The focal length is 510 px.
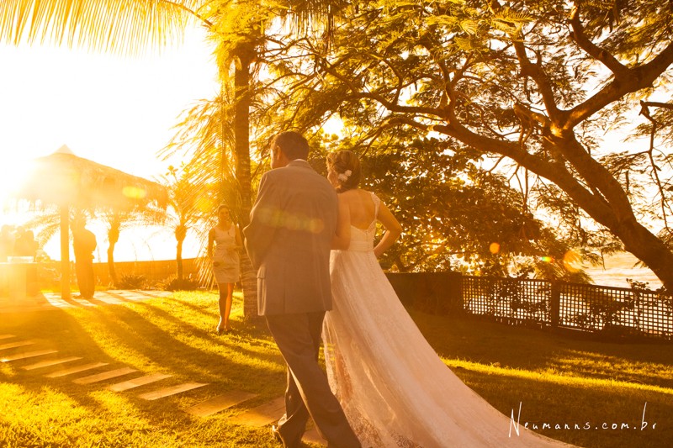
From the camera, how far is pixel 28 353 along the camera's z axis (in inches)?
270

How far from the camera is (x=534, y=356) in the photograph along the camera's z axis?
9.05m

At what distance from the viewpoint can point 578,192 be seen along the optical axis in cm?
878

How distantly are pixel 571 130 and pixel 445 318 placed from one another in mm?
6263

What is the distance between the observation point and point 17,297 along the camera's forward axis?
37.7 ft

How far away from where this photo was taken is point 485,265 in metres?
14.1

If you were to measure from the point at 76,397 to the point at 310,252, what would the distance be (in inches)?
121

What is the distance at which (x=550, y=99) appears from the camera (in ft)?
30.1

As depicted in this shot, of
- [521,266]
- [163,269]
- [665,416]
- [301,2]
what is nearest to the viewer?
[665,416]

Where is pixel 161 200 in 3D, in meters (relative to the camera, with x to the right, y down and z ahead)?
(-6.71, -0.91, 19.64)

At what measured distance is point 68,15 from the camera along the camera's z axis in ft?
18.1

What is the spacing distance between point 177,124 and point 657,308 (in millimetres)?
10218

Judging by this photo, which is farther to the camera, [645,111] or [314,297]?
[645,111]

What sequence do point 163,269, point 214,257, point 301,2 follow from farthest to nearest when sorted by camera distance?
point 163,269, point 214,257, point 301,2

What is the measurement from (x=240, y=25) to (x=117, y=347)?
15.6 feet

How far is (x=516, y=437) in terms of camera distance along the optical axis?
3.41 metres

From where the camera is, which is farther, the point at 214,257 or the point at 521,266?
the point at 521,266

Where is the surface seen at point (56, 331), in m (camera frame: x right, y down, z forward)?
(-4.68, 1.80, 8.54)

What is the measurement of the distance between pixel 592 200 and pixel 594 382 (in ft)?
12.7

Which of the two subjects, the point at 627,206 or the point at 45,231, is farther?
the point at 45,231

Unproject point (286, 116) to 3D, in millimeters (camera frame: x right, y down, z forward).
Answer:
(-935, -2011, 9539)

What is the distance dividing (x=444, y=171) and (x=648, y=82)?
5.01 meters

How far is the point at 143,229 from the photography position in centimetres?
2648
